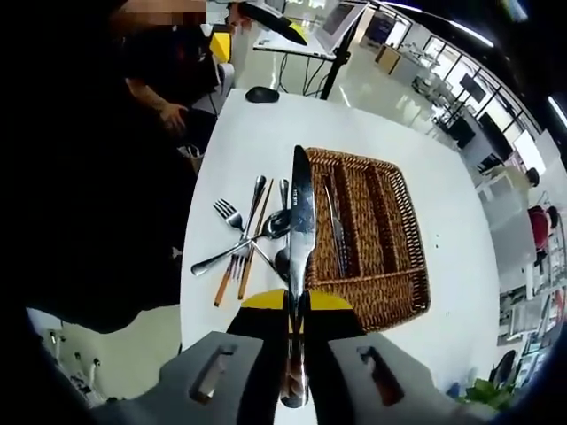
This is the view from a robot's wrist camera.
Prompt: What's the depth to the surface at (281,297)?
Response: 9.8 cm.

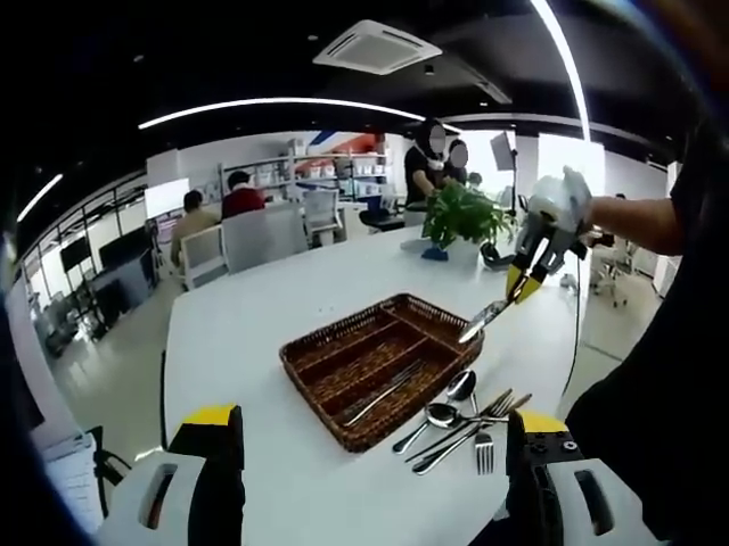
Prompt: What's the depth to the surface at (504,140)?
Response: 162.9 cm.

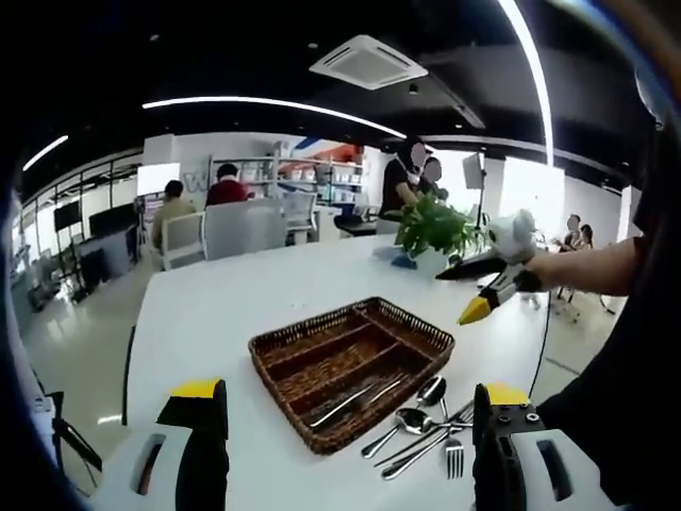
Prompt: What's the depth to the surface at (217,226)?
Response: 104.3 cm.

